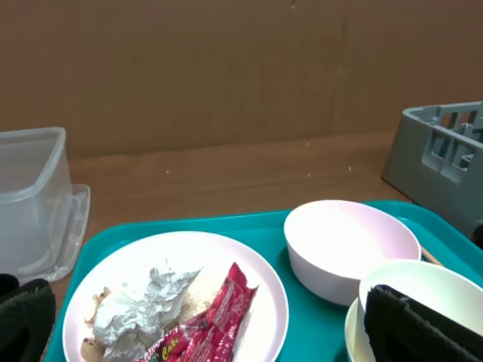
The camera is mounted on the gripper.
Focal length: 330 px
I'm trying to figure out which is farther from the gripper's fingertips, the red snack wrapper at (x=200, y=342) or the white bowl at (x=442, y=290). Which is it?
the white bowl
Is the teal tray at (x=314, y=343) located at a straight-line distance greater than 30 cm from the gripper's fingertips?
no
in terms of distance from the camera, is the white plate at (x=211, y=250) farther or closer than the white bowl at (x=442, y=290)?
farther
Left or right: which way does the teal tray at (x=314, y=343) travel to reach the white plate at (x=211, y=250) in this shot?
left
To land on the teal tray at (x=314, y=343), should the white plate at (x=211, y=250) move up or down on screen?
down
